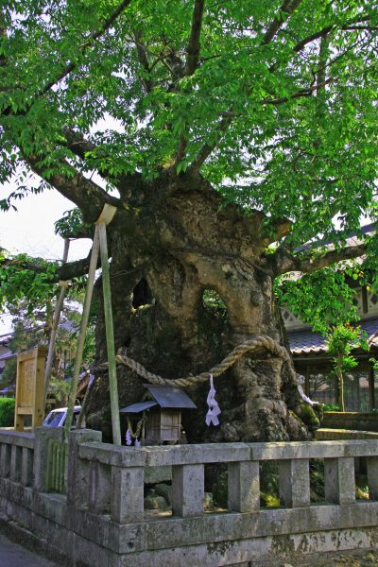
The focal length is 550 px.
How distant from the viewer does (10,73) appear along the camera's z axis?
7.79 metres

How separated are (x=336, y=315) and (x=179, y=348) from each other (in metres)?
4.23

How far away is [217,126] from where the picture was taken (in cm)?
801

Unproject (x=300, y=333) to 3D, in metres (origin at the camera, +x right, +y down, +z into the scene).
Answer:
(4.10, 1.82, 20.20)

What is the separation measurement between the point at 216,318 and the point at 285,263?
5.60 ft

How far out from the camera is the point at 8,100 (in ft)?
23.9

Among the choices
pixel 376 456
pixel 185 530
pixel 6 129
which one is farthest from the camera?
pixel 6 129

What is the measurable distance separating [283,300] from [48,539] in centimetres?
740

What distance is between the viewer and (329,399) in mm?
18734

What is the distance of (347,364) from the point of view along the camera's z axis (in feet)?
49.0

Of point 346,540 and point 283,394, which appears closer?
point 346,540

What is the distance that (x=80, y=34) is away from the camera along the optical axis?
8430 millimetres

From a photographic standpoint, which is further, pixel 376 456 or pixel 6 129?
pixel 6 129

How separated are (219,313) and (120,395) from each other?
255 cm

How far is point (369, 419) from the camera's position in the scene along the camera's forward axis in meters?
12.4

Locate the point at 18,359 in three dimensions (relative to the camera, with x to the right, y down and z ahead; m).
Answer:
(-3.11, 1.39, 10.07)

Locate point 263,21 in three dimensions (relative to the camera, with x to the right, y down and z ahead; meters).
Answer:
(1.27, -4.48, 9.42)

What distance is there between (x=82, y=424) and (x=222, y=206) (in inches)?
181

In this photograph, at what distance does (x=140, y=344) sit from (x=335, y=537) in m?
5.06

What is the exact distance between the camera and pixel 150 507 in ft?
22.9

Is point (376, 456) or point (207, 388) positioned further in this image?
point (207, 388)

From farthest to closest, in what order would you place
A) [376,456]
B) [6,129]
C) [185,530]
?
[6,129] → [376,456] → [185,530]

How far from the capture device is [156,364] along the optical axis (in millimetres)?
9922
